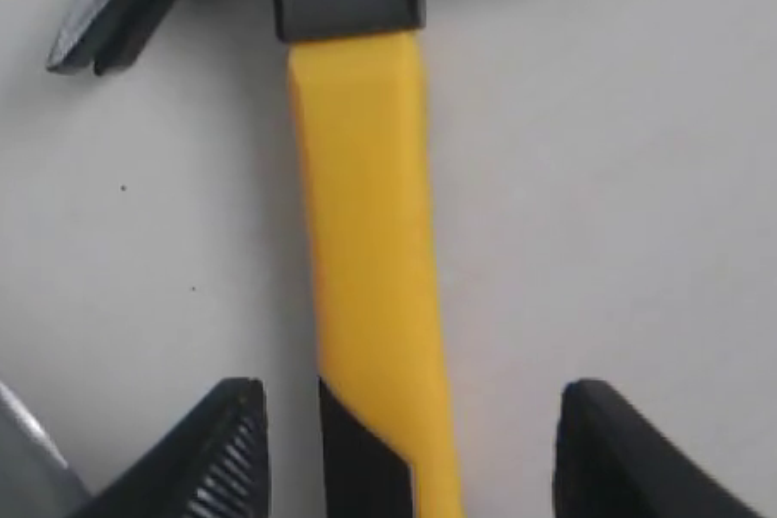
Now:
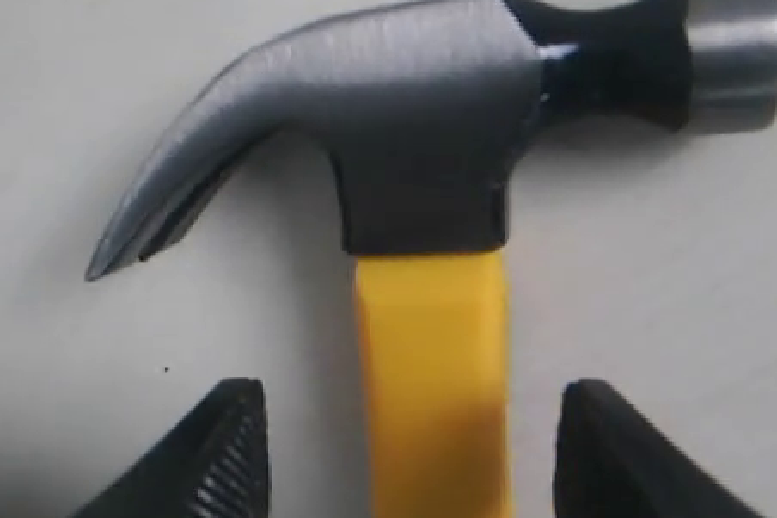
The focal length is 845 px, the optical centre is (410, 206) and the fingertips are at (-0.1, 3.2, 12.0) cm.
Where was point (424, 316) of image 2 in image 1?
[351, 93]
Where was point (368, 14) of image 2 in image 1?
out of view
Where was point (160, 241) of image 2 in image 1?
[115, 51]
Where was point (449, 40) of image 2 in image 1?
out of view
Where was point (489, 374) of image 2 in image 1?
[409, 143]
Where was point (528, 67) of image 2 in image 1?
out of view
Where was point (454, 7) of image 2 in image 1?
out of view
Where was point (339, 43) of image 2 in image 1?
out of view
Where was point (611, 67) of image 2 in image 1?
out of view
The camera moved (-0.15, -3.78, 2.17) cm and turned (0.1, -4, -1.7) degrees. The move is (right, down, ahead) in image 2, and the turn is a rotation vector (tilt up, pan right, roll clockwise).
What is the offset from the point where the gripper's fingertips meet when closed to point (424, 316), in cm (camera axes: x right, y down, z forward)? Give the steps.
In image 1: (351, 93)
Lens distortion: small
With the camera's turn undone = (351, 93) rotated by (-0.1, 4, 1.7) degrees = (413, 94)
Parallax in y = 94 - 316 = -222 px
Pixels from centre = 94 - 206 = -112 px
Depth = (focal length × move down - pixels from centre × move ahead) / parallax = (845 × (-3.78) - (-112) × 2.17) / (-222) = (-3194.1 - (-243.04)) / (-222) = -2951.06 / (-222) = 13.3 cm
Right of the camera = (x - centre x) × depth / focal length = (424 - 410) × 13.3 / 845 = 0.2 cm
Down from the camera = (y - centre y) × depth / focal length = (316 - 206) × 13.3 / 845 = 1.7 cm
Offset = (right, down, depth) - fingertips = (0.2, 1.7, 13.3) - (-0.1, 3.2, 12.0) = (0.3, -1.5, 1.3) cm
Between the fingers? no
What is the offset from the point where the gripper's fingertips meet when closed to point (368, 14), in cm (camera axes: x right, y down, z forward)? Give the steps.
In image 1: out of view, so can't triangulate
Depth by eye ≈ 12.3 cm
Right of the camera = (x - centre x) × depth / focal length = (368 - 410) × 12.3 / 845 = -0.6 cm
Down from the camera = (y - centre y) × depth / focal length = (14 - 206) × 12.3 / 845 = -2.8 cm
Offset = (right, down, depth) - fingertips = (-0.6, -2.8, 12.3) - (-0.1, 3.2, 12.0) = (-0.5, -6.0, 0.3) cm
Between the fingers? no
